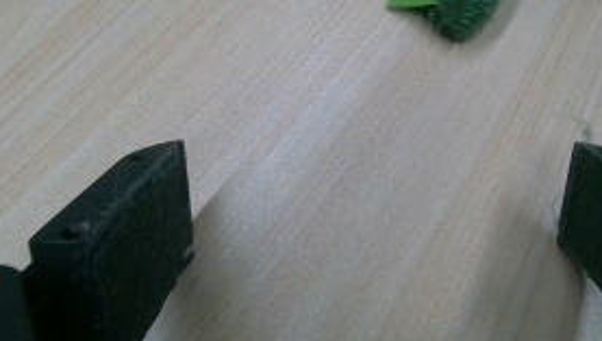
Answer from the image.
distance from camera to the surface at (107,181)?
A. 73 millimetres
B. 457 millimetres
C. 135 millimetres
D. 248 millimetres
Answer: A
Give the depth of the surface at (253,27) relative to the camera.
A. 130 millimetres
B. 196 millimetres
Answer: A
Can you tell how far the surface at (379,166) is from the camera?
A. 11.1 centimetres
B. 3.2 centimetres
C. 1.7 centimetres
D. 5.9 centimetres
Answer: A
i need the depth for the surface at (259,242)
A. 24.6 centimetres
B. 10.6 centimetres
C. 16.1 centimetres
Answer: B
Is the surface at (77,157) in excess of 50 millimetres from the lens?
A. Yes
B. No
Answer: A
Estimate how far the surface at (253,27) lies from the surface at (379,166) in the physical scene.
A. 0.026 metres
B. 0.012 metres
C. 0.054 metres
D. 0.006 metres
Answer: C
